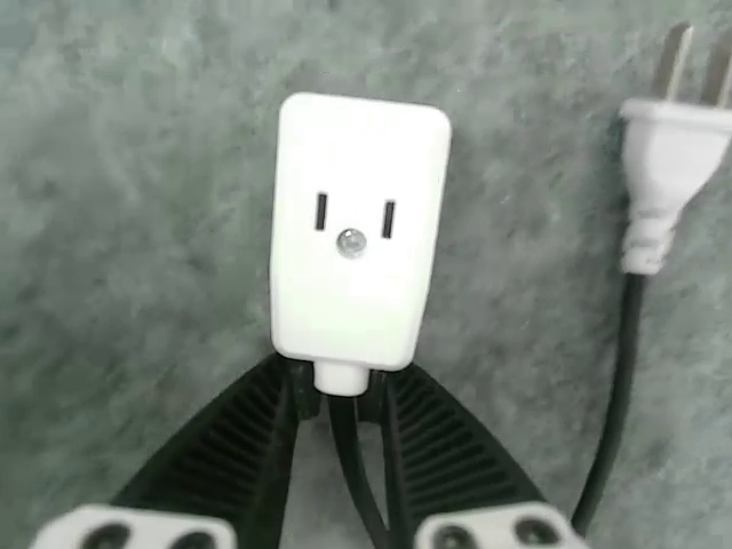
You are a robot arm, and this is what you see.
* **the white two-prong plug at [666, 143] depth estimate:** 11.0 cm
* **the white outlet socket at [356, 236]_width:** 3.1 cm
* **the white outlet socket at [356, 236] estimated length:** 6.0 cm
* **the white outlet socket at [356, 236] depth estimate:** 9.6 cm
